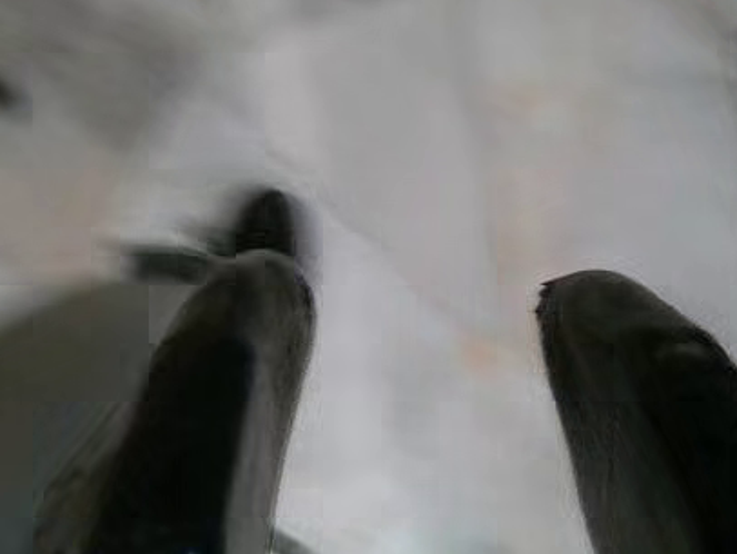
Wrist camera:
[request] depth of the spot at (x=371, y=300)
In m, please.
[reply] 0.655 m, roughly.
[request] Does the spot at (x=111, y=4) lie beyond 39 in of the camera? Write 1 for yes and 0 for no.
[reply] 0
